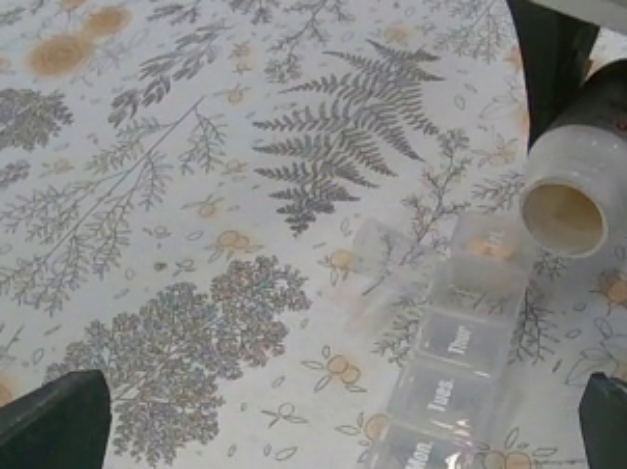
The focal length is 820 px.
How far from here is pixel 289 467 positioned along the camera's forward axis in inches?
13.31

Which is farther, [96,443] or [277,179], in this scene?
[277,179]

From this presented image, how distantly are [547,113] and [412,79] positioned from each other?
17.0cm

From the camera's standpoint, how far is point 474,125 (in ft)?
1.494

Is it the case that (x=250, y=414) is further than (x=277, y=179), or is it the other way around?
(x=277, y=179)

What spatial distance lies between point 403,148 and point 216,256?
119 millimetres

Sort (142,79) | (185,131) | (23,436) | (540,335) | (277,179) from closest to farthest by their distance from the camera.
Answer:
(23,436), (540,335), (277,179), (185,131), (142,79)

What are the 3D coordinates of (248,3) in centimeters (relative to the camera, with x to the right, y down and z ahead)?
(-4.2, -15.1, 54.8)

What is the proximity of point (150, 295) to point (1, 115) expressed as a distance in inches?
6.96

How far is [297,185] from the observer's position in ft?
1.444

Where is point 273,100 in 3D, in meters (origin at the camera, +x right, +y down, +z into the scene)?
(-0.023, -0.077, 0.485)

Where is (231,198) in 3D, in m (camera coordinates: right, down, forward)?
(-0.043, -0.019, 0.439)

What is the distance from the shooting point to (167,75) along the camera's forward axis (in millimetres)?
509

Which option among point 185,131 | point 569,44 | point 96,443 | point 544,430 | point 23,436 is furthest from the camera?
point 185,131

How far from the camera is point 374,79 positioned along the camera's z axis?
487 mm

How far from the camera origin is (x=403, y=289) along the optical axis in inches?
15.34

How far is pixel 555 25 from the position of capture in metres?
0.283

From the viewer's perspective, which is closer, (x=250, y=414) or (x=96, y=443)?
(x=96, y=443)

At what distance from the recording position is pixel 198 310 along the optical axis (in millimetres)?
395

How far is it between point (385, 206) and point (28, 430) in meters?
0.322

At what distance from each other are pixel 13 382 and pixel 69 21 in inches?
10.77

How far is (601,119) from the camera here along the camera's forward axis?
0.986 feet

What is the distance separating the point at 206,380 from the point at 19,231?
14.6cm
